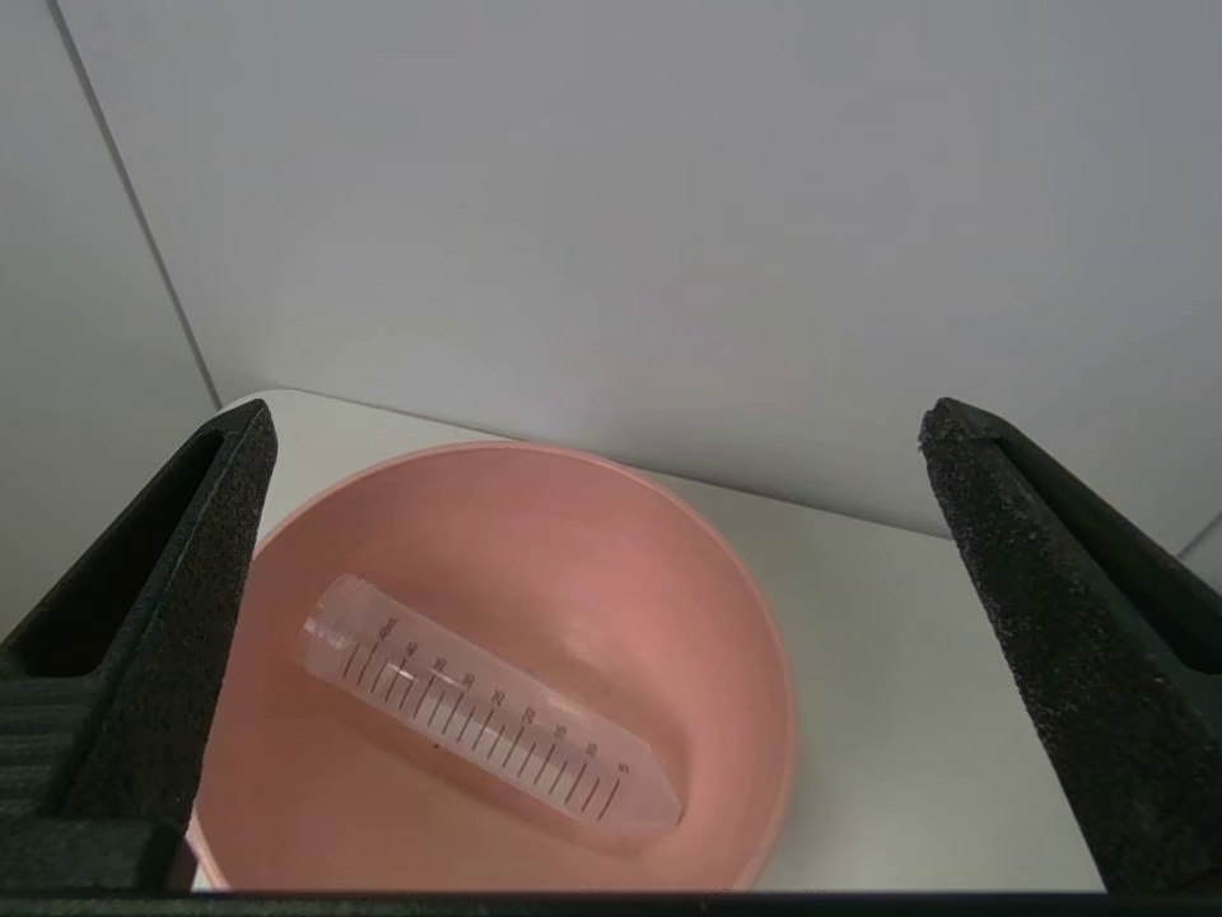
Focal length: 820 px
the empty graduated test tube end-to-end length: 12.0 centimetres
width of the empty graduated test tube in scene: 2.9 centimetres
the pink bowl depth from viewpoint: 22.7 centimetres
